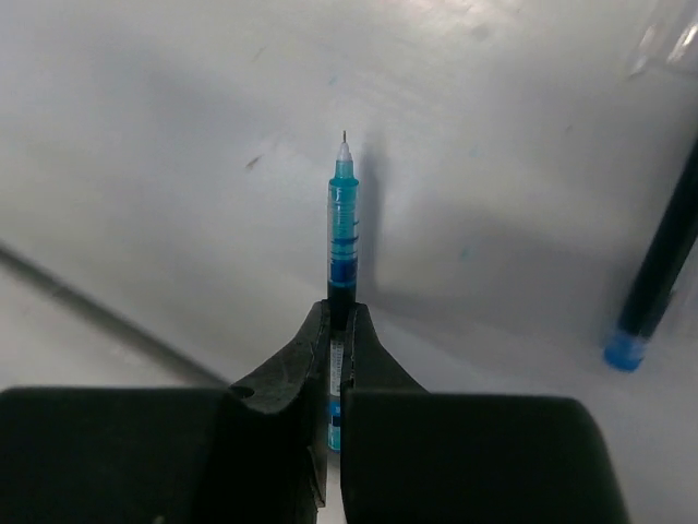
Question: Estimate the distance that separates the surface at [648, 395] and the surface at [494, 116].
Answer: 10.0 centimetres

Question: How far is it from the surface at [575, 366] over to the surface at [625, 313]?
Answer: 2.6 centimetres

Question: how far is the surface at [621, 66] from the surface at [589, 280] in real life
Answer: 5.8 centimetres

